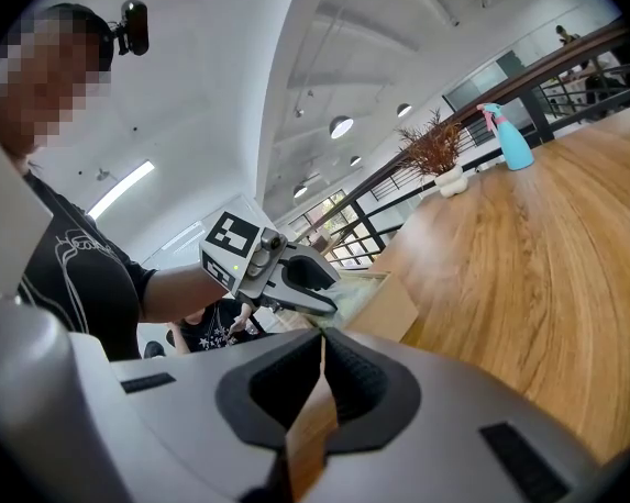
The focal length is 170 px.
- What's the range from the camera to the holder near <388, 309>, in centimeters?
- 18.9 centimeters
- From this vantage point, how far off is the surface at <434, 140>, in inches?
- 14.9 inches
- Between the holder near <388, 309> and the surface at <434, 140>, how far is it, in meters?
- 0.531 meters
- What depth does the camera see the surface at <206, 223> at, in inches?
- 112.2 inches
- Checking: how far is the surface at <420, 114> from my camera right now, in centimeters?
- 412.6 centimeters
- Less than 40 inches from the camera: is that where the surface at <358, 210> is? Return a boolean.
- False
